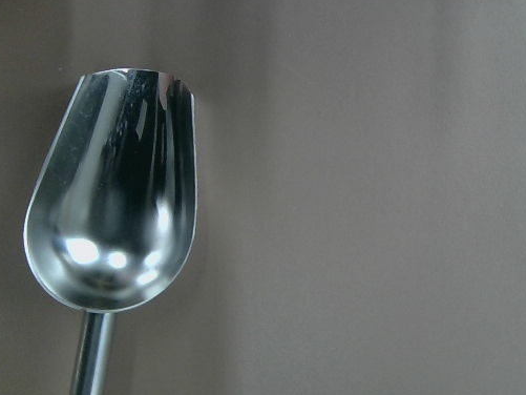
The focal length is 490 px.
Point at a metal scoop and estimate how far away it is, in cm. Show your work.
Location: (108, 228)
Endpoints: (26, 215), (182, 265)
Apparent size = √((182 - 26)² + (265 - 215)²) = 164 px
Real size ≈ 9.6 cm
Distance = focal length · real size / apparent size = 490 · 9.6 / 164 = 28.7 cm
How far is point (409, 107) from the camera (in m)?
0.326
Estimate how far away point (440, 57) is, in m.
0.324
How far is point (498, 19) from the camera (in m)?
0.324
